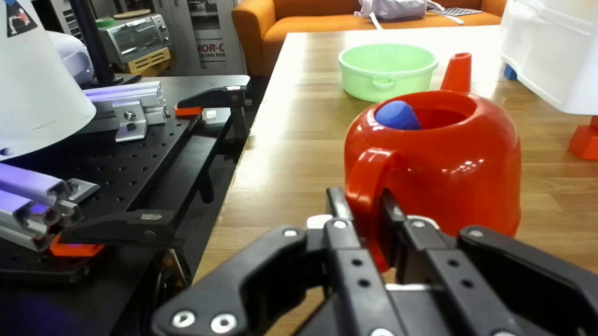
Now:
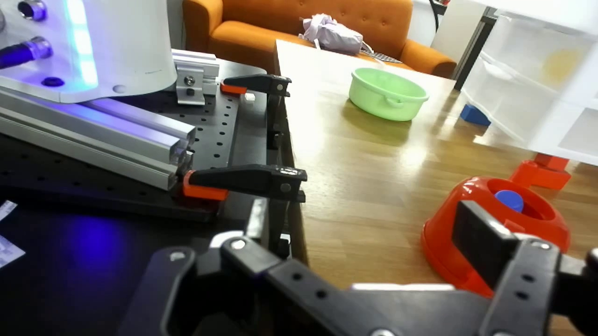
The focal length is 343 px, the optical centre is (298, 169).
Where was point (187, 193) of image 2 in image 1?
[56, 253]
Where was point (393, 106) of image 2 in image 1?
[379, 88]
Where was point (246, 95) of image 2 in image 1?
[206, 113]
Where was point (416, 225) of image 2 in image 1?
hidden
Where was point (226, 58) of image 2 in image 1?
hidden
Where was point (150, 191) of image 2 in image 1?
[25, 254]
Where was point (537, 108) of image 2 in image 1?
[570, 52]
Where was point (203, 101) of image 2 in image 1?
[143, 134]
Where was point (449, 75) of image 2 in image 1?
hidden
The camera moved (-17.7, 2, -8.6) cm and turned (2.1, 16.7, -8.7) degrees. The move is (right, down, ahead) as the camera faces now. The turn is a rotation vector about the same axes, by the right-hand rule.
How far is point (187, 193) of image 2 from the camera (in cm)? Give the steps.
Same point in image 1: (56, 253)
Lens distortion: small
With the camera's turn undone = (56, 253) rotated by (-2.1, -16.7, 8.7) degrees = (-160, 237)
Parallax in x = -160 − 187 = -347 px
Pixels from centre = -160 − 298 = -458 px
Depth = (focal length × move right − pixels from centre × move ahead) ÷ parallax = (343 × (-17.7) − (-458) × (-8.6)) ÷ (-347) = (-6071.1 − 3938.8) ÷ (-347) = -10009.9 ÷ (-347) = 28.8 cm
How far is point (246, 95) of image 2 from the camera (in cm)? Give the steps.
Same point in image 1: (206, 113)
Lens distortion: small
With the camera's turn undone = (206, 113) rotated by (-2.1, -16.7, 8.7) degrees = (98, 96)
Parallax in x = 98 − 246 = -148 px
Pixels from centre = 98 − 298 = -200 px
Depth = (focal length × move right − pixels from centre × move ahead) ÷ parallax = (343 × (-17.7) − (-200) × (-8.6)) ÷ (-148) = (-6071.1 − 1720) ÷ (-148) = -7791.1 ÷ (-148) = 52.6 cm
